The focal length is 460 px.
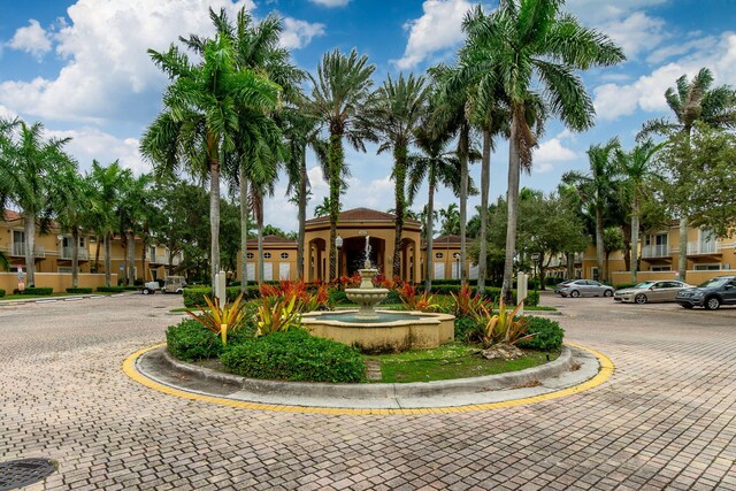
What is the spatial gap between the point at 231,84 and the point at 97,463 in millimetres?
16632

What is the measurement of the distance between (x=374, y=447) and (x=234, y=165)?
1986 centimetres

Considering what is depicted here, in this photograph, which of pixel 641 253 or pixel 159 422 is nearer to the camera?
pixel 159 422

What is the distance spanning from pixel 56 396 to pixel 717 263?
152 feet

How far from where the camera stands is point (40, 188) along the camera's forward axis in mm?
33750

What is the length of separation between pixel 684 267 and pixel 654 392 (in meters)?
28.2

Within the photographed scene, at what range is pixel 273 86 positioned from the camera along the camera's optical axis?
60.6ft

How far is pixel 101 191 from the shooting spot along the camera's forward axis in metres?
41.5

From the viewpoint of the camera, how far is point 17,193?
32.2 m

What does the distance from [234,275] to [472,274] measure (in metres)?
26.6

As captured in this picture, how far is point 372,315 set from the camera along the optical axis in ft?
34.7

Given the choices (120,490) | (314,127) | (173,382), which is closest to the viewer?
(120,490)

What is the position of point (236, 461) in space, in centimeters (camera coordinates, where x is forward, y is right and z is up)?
(414, -118, -194)

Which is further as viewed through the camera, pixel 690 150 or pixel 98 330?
pixel 690 150

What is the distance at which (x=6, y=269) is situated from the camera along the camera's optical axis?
111ft

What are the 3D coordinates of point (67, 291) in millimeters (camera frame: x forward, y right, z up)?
(38406, -25013, -3826)

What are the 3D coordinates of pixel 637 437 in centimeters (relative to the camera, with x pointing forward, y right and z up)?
(477, 279, -199)

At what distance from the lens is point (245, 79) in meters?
18.2

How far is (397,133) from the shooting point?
28.0 meters

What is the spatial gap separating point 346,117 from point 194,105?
1026 cm

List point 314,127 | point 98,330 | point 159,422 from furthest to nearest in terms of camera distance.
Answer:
point 314,127, point 98,330, point 159,422

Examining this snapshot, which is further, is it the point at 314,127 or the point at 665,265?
the point at 665,265

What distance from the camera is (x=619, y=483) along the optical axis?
3.76 m
